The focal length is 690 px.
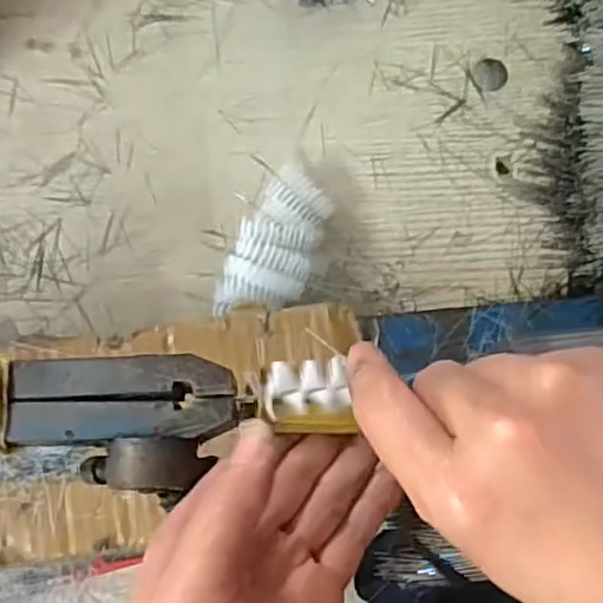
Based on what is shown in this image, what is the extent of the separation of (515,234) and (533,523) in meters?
0.30

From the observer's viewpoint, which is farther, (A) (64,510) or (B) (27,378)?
(A) (64,510)

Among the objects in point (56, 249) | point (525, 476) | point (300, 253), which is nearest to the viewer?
point (525, 476)

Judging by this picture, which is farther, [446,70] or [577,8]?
[446,70]

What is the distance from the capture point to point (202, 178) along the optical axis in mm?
470

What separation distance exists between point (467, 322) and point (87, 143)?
0.873ft

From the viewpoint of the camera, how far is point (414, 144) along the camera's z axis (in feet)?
1.55

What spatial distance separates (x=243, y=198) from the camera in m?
0.46

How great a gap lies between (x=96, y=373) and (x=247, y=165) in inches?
8.98

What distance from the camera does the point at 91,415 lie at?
0.906ft

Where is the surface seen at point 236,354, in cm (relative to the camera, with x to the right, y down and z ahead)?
(-3.4, 3.1, 38.9)

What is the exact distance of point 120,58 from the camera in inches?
19.60

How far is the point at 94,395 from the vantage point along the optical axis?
27.7 centimetres

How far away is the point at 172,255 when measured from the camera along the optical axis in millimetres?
459

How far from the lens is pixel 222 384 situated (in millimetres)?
280

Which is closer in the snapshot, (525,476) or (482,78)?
(525,476)

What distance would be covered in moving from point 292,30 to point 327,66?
33mm

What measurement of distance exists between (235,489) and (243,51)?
0.35 meters

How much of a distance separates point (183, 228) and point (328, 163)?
10.2 centimetres

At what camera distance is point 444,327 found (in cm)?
39.3

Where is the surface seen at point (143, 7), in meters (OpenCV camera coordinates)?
(-0.098, -0.185, 0.508)

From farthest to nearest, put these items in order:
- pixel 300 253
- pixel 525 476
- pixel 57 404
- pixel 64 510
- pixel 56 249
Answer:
pixel 56 249
pixel 300 253
pixel 64 510
pixel 57 404
pixel 525 476

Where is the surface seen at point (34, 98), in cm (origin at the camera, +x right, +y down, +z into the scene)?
(-16.3, -12.2, 49.1)
